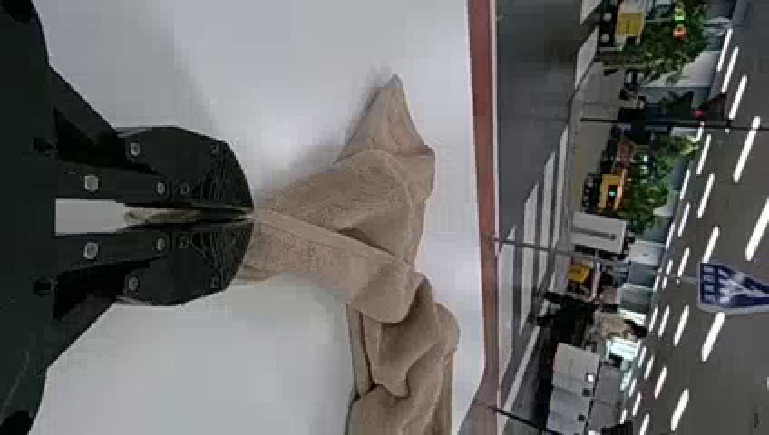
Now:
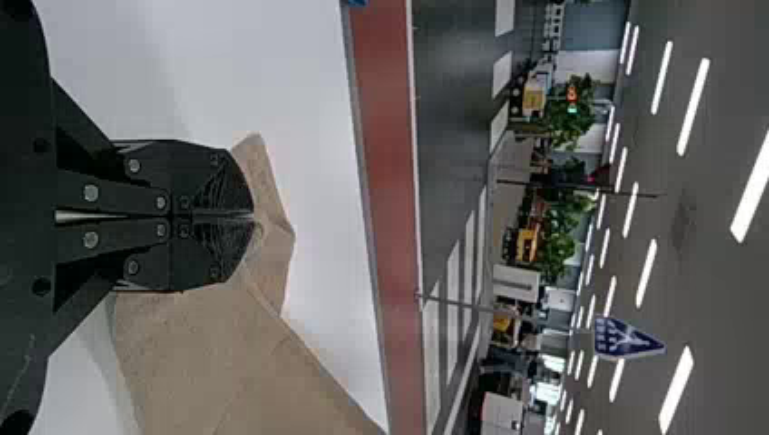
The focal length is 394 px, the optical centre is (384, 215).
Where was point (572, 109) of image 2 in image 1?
[678, 32]
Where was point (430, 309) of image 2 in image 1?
[506, 254]
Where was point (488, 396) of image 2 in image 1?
[561, 346]
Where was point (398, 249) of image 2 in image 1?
hidden
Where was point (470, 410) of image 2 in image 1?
[542, 360]
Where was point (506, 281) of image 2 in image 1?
[587, 230]
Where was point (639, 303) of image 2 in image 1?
[749, 256]
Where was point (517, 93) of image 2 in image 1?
[609, 18]
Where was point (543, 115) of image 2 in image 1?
[639, 42]
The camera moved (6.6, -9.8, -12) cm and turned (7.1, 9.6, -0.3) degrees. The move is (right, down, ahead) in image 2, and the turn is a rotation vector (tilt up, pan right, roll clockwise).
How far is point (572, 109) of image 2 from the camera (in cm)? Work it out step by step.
In image 1: (678, 32)
Lens distortion: small
Without the rotation = (678, 32) rotated by (-7.1, -9.6, 0.3) degrees = (577, 104)
Parallax in x = 577 - 572 = 5 px, too small to triangulate
Estimated depth ~ 838.4 cm
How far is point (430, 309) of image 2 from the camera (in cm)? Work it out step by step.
In image 1: (506, 254)
Lens distortion: small
Without the rotation = (506, 254) rotated by (-7.1, -9.6, 0.3) degrees = (438, 302)
Parallax in x = 438 - 430 = 8 px, too small to triangulate
Estimated depth ~ 440.2 cm
